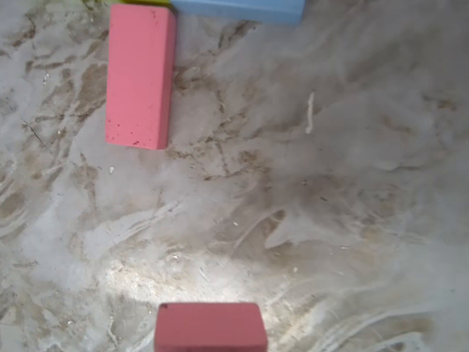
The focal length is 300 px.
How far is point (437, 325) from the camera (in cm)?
15.7
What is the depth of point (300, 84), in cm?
14.6
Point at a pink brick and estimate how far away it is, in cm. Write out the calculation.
Position in the image: (141, 41)
Edge pixels: (107, 74), (171, 78)
Size in the image = √((171 - 107)² + (78 - 74)²) = 64 px
True size ≈ 3.1 cm
Depth = focal length · true size / size in the image = 300 · 3.1 / 64 = 14.5 cm
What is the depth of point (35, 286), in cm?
19.4
